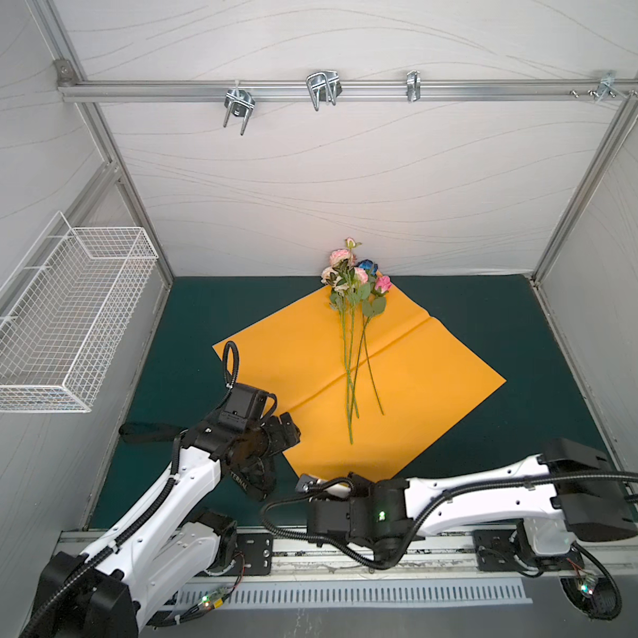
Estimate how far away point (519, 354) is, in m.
1.064
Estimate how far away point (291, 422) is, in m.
0.773
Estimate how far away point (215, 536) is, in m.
0.631
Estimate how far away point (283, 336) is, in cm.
110.3
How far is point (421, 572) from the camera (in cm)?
73.9
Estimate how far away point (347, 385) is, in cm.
98.2
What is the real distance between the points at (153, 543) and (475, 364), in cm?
83.7
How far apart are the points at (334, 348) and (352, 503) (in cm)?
54.4
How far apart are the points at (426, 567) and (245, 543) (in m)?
0.354
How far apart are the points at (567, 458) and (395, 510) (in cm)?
21.8
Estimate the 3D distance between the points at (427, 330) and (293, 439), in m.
0.531
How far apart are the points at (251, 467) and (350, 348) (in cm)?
40.4
